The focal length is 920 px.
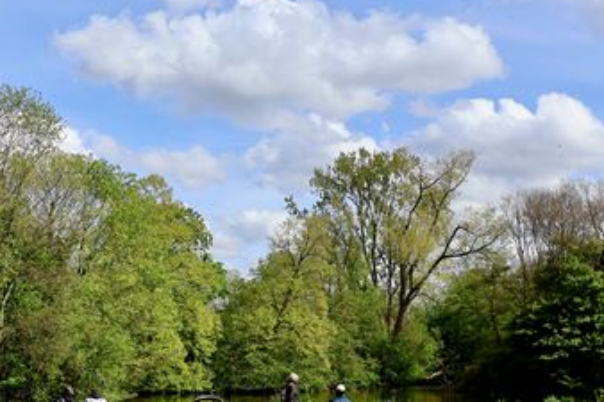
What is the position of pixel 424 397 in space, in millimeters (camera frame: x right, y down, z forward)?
(6457, 10525, 49960)

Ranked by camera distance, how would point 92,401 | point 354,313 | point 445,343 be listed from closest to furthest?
point 92,401
point 354,313
point 445,343

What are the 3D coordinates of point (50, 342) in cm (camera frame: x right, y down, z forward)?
(-809, 457, 2883)

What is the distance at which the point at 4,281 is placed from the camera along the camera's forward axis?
29.4m

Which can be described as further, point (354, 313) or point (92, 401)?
point (354, 313)

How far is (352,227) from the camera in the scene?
5630 cm

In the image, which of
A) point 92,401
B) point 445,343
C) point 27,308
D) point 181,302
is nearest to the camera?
point 92,401

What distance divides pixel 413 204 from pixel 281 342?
14.1 m

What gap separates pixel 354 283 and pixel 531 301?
10.2 metres

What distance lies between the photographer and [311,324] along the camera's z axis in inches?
1825

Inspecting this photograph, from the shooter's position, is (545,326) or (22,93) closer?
(22,93)

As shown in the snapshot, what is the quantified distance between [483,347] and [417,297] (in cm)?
495

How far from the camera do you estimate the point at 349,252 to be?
56.0 metres

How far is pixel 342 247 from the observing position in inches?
2214

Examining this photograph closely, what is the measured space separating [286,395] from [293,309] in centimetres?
2638

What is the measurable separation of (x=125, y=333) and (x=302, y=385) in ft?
48.3

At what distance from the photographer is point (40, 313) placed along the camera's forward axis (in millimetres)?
28954

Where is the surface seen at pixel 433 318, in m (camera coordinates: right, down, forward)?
(8.95, 8.18, 64.86)

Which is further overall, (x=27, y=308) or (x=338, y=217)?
(x=338, y=217)

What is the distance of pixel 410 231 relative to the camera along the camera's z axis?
5485 cm

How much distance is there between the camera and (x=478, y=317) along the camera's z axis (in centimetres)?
5873

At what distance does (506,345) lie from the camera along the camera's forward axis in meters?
50.4

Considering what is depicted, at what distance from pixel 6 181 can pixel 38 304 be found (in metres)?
4.58
